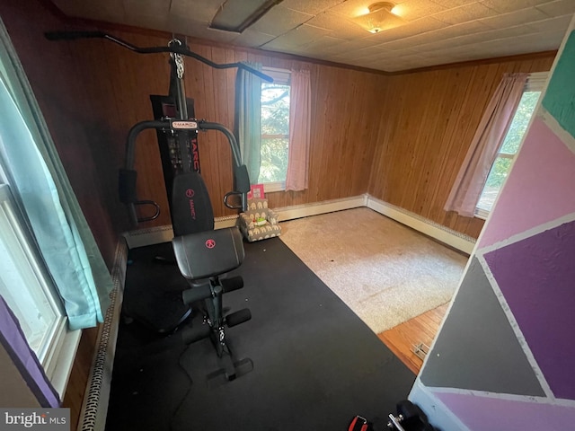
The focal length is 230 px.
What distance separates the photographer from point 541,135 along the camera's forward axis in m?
0.64

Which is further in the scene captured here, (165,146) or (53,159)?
(165,146)

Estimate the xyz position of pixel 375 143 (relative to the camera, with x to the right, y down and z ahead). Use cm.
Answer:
(142, -116, 371)

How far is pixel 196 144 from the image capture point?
1.85m

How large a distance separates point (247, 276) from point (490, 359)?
1.77 meters

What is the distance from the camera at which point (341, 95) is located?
124 inches

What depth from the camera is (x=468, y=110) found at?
2588mm

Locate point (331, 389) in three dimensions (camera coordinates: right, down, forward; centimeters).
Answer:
(25, 100, 133)

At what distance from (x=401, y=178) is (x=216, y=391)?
11.0ft

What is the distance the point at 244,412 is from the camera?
121 centimetres

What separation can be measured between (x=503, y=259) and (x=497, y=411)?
610 millimetres

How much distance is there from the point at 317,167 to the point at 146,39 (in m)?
2.33

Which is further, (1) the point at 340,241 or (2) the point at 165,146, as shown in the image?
(1) the point at 340,241

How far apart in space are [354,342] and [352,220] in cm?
216

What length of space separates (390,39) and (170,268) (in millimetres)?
2911

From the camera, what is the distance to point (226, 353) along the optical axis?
148cm

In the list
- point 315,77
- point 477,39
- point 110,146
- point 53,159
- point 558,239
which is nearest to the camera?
point 558,239

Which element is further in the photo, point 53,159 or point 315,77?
point 315,77

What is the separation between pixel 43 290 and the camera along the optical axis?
99 centimetres

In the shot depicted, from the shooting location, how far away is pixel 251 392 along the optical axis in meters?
1.30

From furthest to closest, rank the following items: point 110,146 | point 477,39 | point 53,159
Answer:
point 110,146, point 477,39, point 53,159

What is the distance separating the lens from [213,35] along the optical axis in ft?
6.89

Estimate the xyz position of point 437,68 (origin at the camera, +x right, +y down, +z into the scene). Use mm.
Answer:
(1820, -1776, 2791)
